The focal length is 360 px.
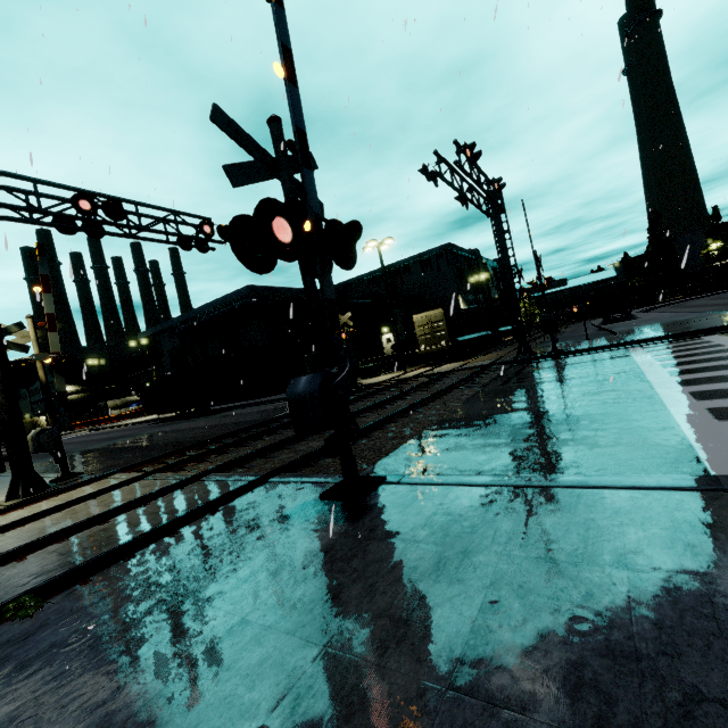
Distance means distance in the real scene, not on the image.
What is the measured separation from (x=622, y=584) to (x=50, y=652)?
4244mm

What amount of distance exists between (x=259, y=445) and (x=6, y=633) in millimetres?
7715

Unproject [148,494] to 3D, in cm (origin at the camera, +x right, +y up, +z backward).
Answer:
(-392, -237, -661)

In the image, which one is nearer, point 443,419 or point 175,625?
point 175,625

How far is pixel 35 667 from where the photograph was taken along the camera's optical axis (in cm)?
273

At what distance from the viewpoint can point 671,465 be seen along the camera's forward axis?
14.1 ft

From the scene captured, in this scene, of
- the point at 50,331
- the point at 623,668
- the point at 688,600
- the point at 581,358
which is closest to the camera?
the point at 623,668

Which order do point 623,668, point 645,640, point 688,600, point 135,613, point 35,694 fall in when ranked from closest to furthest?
point 623,668, point 645,640, point 688,600, point 35,694, point 135,613

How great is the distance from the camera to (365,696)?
6.31ft

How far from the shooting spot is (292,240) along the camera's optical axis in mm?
4418

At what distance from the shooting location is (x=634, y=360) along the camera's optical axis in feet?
40.8

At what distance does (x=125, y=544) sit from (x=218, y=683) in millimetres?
2971

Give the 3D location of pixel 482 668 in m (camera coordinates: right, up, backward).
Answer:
(0.63, -1.62, -1.94)

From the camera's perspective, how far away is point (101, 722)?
211 cm

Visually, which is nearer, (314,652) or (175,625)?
(314,652)

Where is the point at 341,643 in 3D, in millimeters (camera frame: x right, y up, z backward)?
(-142, -1783, -2324)

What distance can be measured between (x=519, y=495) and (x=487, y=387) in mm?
9974

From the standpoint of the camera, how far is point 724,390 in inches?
268

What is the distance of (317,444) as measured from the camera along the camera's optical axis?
9.12 metres

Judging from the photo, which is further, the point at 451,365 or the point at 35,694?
the point at 451,365

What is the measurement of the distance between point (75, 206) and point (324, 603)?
43.6ft

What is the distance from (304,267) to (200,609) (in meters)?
3.83

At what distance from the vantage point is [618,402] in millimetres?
7582
